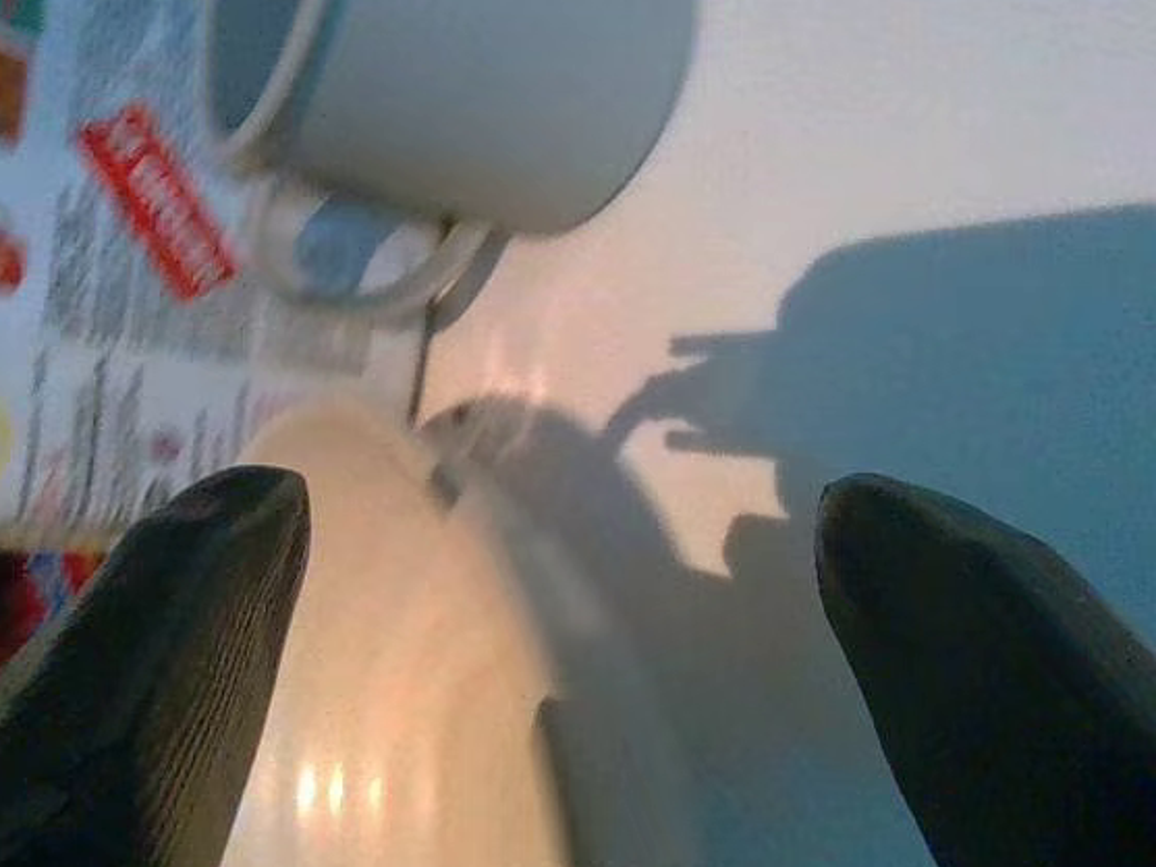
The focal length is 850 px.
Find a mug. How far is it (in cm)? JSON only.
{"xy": [476, 77], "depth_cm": 14.4}
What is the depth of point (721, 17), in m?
0.157
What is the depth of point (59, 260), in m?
0.172
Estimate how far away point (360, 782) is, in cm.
18.7
